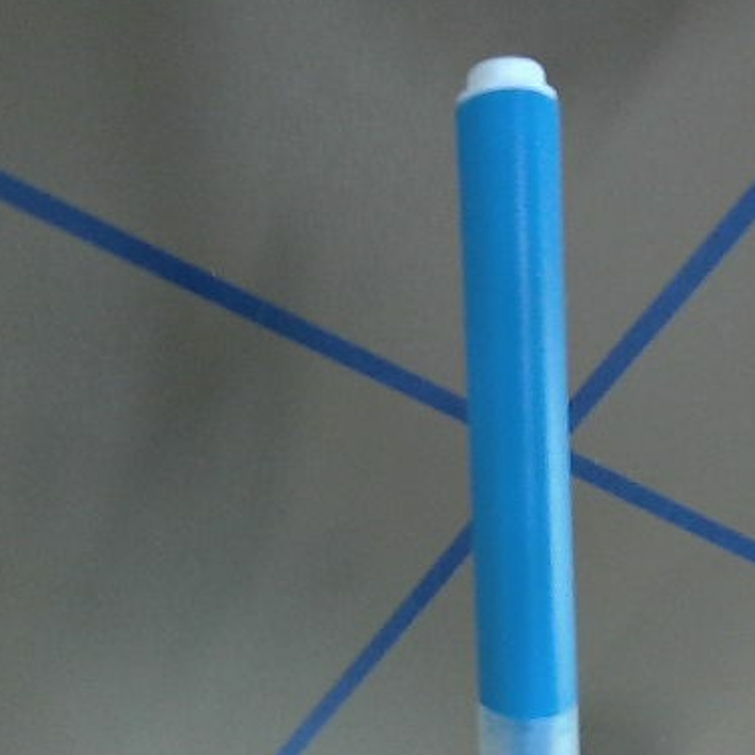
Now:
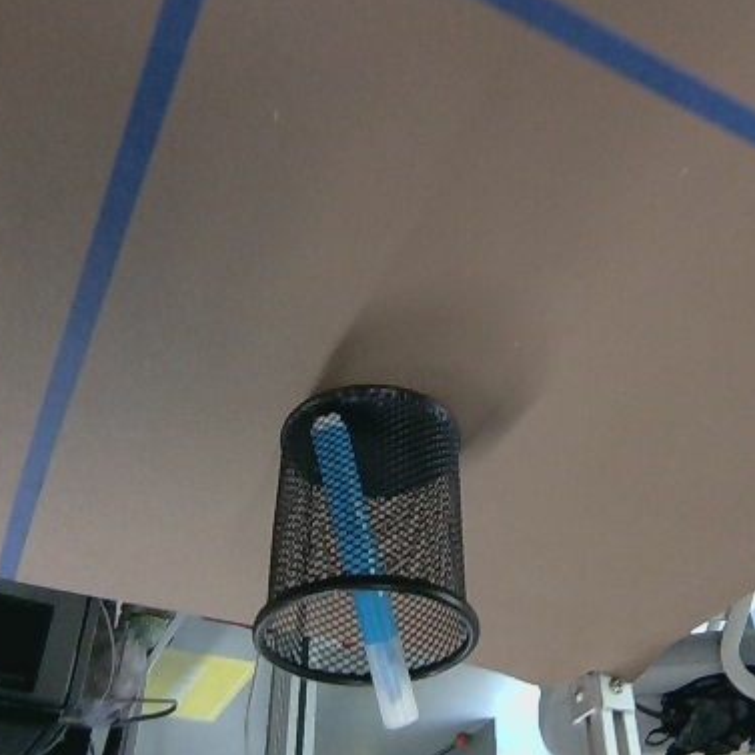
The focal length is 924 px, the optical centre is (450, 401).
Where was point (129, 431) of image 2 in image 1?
[349, 754]
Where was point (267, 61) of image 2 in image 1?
hidden
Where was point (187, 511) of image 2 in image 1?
out of view
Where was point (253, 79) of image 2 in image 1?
hidden
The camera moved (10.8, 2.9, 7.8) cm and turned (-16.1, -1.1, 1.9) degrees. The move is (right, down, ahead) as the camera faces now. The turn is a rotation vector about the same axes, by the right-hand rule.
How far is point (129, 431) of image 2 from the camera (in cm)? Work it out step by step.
In image 1: (349, 754)
Lens distortion: small
Corrected for the turn = (349, 754) rotated by (16.1, 1.1, -1.9) degrees = (380, 481)
Disparity in x = 380 − 129 = 251 px
Pixels from centre = 380 − 450 = -70 px
Depth = (focal length × move right − pixels from centre × move ahead) ÷ disparity = (924 × 10.8 − (-70) × 7.8) ÷ 251 = (9979.2 − (-546)) ÷ 251 = 10525.2 ÷ 251 = 41.9 cm
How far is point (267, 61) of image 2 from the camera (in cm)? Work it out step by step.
In image 1: hidden, so can't triangulate
Depth by eye ≈ 28.9 cm
